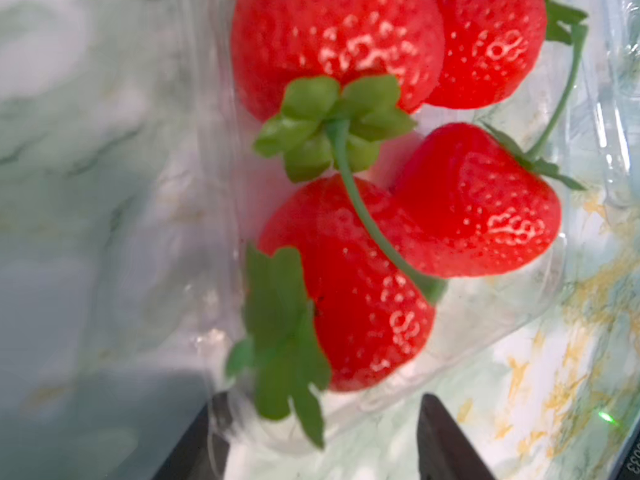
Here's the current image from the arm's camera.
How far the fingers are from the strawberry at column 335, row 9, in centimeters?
8.2 centimeters

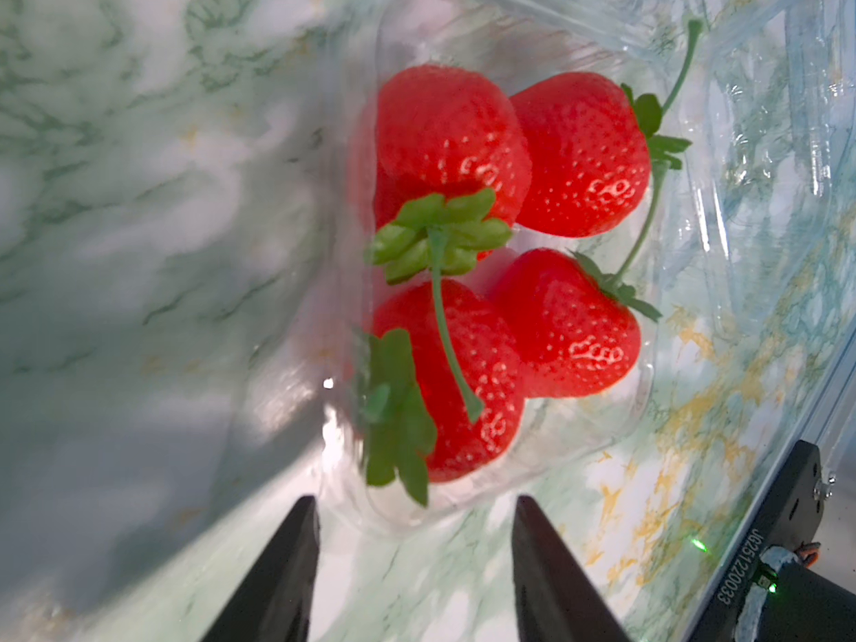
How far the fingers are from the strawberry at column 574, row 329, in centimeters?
5.9 centimeters

